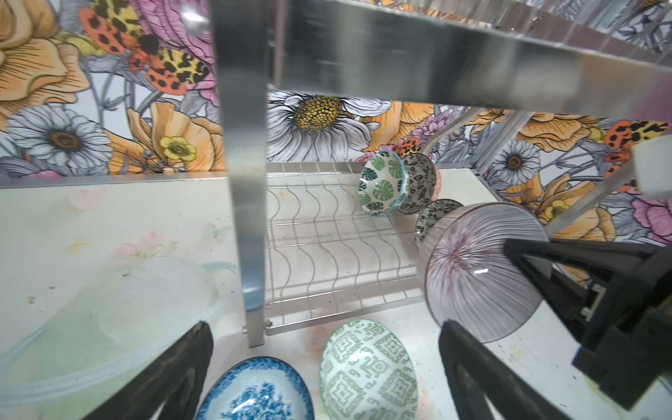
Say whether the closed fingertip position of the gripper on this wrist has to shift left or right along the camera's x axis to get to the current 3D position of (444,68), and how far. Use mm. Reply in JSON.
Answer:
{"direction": "right", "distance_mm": 51}

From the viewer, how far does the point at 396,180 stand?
0.479m

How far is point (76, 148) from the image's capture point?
0.423 metres

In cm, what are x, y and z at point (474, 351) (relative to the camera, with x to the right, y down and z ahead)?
(4.9, 4.6, 7.8)

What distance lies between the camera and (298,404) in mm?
264

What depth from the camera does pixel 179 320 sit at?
12.73 inches

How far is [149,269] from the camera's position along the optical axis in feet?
1.174

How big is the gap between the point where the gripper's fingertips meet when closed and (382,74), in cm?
10.3

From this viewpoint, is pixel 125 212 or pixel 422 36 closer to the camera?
pixel 422 36

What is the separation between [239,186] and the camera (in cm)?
12.4

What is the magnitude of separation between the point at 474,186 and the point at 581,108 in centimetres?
58.9

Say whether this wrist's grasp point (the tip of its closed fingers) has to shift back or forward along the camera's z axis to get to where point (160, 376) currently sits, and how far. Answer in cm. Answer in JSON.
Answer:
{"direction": "back", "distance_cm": 2.9}

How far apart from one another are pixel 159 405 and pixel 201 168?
528mm

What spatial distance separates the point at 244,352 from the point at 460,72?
1.192 ft

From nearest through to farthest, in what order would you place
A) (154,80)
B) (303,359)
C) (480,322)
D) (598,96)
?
(598,96), (480,322), (303,359), (154,80)

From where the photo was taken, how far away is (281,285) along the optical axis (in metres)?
0.382

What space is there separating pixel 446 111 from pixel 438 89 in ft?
1.894

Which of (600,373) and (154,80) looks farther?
(154,80)

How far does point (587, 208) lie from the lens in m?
0.277

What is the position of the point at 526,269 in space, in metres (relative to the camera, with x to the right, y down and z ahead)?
(0.173, 0.054, 0.204)

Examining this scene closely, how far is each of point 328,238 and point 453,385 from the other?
0.369m

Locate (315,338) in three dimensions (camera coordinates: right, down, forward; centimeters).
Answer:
(-1.7, 18.5, 34.2)

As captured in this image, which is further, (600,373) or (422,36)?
(600,373)

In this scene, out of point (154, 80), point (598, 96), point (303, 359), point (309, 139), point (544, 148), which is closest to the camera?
point (598, 96)

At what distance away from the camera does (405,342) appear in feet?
1.191

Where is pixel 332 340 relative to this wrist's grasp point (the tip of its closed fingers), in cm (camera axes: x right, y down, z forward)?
(0.7, 11.2, 20.5)

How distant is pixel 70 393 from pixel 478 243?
0.456m
